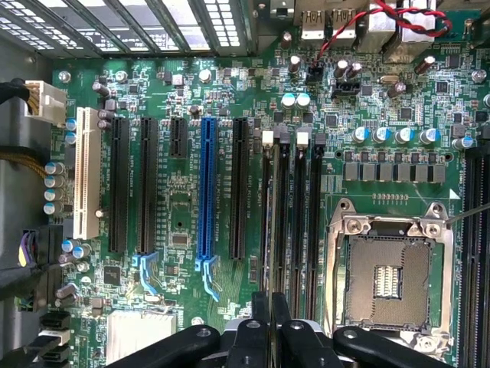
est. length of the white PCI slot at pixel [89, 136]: 8.5 cm
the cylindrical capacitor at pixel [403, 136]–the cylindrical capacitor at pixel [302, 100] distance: 6.5 cm
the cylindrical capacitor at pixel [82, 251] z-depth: 20.2 cm
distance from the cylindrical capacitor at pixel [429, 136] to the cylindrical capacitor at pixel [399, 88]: 3.4 cm
